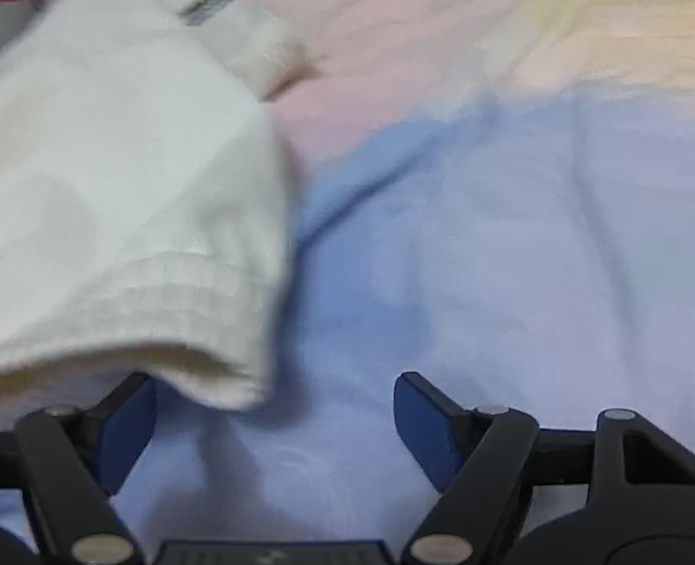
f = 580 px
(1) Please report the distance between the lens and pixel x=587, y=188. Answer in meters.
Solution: 0.216
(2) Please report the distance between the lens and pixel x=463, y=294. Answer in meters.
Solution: 0.203
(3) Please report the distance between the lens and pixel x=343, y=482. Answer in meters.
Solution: 0.172
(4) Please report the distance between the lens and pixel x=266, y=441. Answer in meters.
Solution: 0.185
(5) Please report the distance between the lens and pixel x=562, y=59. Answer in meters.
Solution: 0.273
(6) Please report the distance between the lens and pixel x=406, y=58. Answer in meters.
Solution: 0.304
